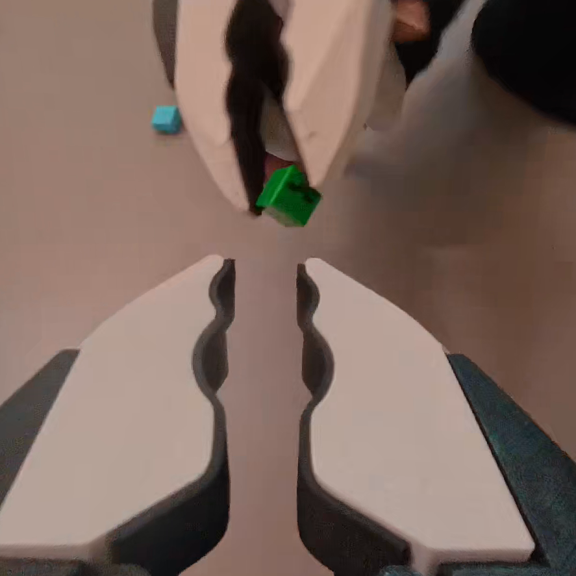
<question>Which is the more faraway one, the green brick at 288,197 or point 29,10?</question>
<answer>point 29,10</answer>
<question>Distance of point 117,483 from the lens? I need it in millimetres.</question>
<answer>69 mm</answer>
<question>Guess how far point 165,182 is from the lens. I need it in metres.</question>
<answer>0.322 m</answer>
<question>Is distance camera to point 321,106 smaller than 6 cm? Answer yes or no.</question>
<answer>no</answer>
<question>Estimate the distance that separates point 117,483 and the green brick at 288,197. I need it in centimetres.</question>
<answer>9.0 cm</answer>
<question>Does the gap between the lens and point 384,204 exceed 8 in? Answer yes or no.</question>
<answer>yes</answer>
